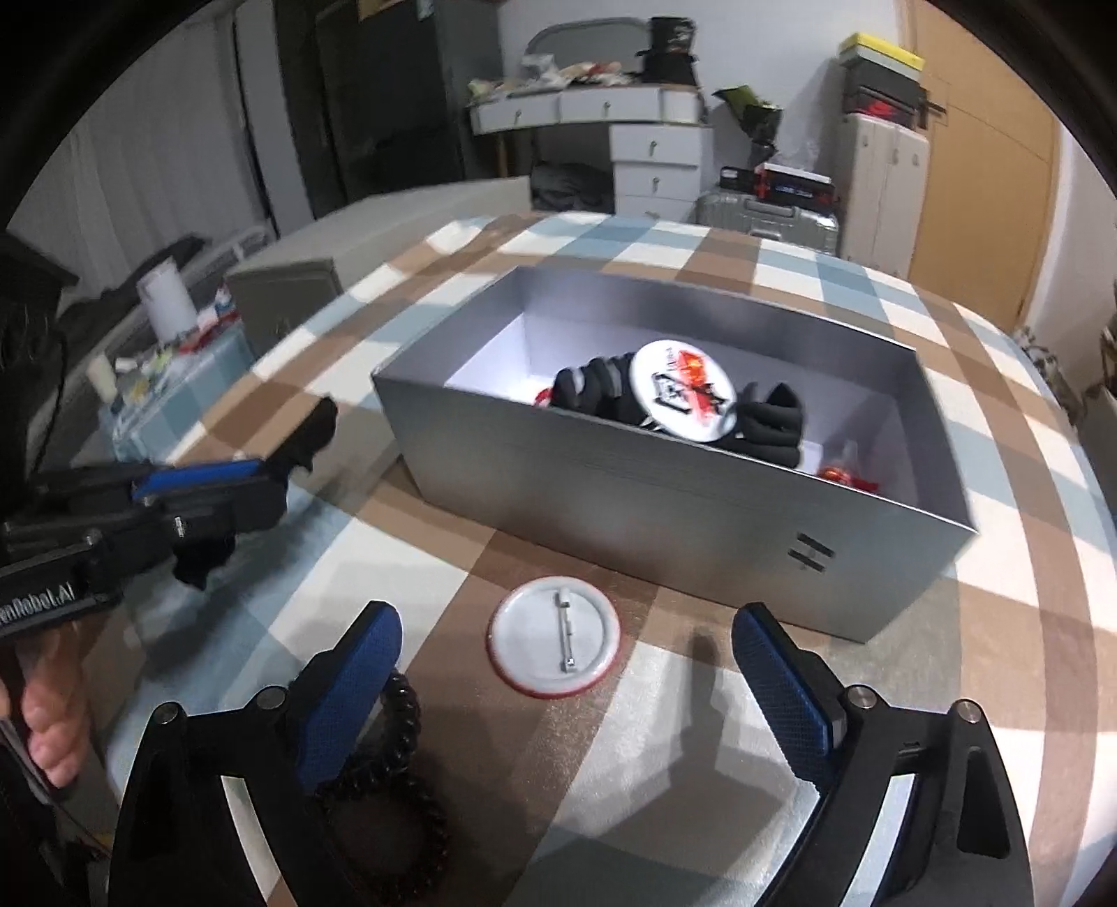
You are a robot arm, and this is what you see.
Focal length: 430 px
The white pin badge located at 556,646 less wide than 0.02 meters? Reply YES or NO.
NO.
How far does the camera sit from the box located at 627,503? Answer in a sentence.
Along the camera's viewing axis, the box located at 627,503 is 0.117 meters out.
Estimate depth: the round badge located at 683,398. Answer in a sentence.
From the viewpoint of this photo, the round badge located at 683,398 is 0.142 meters away.
